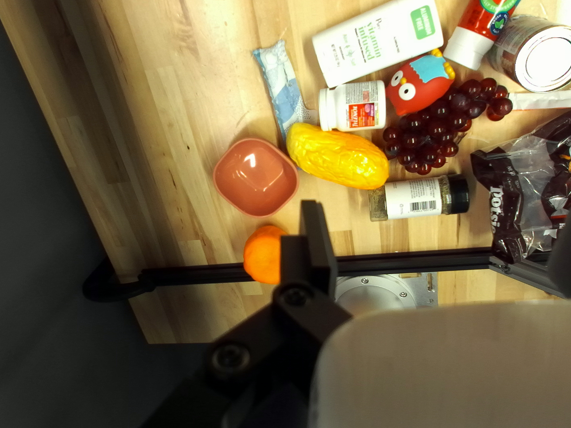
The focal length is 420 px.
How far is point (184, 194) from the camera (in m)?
0.56
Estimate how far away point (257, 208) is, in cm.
53.3
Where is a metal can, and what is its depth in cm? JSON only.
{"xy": [549, 57], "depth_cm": 34.2}
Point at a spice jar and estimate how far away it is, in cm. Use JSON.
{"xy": [418, 197], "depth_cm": 46.4}
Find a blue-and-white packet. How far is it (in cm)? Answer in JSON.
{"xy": [278, 79], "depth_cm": 45.4}
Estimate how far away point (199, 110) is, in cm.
50.1
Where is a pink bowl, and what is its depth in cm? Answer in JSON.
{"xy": [255, 178], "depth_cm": 52.1}
